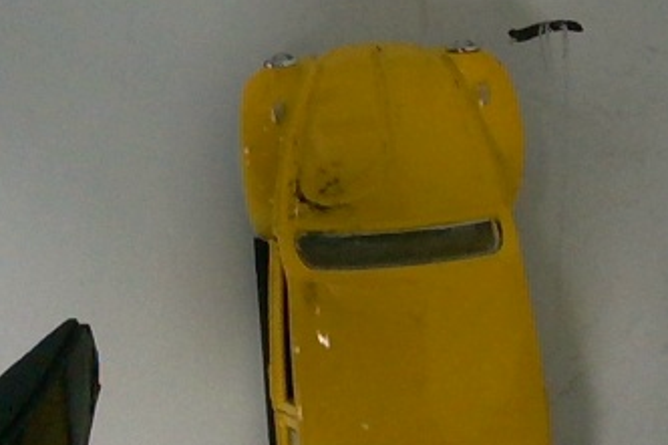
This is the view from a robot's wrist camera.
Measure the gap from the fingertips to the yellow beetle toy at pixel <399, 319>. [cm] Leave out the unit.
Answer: 1
